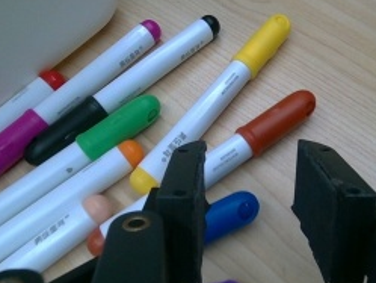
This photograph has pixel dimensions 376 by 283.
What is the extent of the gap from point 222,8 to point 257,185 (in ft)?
0.417

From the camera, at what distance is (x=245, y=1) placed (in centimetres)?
22.4

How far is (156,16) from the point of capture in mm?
227

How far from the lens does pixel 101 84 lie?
7.75 inches

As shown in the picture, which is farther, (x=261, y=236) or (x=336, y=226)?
(x=261, y=236)

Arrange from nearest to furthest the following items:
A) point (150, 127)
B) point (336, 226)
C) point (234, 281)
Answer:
point (336, 226) < point (234, 281) < point (150, 127)

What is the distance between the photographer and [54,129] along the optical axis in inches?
7.06

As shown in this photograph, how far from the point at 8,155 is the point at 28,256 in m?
0.055

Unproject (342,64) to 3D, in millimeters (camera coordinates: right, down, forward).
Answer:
(94, -47, 192)

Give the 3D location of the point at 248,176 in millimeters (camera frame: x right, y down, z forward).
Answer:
(32, 18, 170)

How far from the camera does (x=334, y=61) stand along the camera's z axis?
0.193m

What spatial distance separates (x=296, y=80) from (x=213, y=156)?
0.239 feet

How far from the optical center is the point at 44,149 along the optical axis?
17.6cm

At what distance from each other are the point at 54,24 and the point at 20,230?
10.8cm

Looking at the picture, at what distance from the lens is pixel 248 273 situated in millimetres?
150

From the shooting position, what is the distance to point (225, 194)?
6.58 inches

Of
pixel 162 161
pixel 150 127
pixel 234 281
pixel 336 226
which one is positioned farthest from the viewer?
pixel 150 127

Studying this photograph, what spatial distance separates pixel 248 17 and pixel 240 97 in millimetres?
64

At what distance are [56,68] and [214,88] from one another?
105 mm

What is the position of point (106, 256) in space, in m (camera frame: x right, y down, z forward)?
(-0.014, 0.021, 0.061)

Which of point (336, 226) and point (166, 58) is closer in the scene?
point (336, 226)

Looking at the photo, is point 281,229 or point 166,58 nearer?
point 281,229

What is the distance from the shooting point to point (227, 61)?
20.3 centimetres
